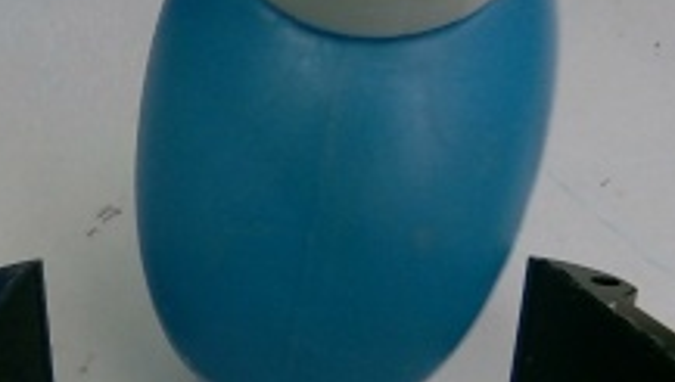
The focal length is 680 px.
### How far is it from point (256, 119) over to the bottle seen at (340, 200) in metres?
0.013 meters

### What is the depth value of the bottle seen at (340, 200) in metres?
0.077 meters

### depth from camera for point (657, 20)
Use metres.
0.319 meters

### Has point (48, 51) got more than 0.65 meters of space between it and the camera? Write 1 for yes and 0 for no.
0

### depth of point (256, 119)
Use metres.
0.076 meters

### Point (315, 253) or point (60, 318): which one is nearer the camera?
point (315, 253)

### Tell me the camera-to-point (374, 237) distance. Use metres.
0.078 meters

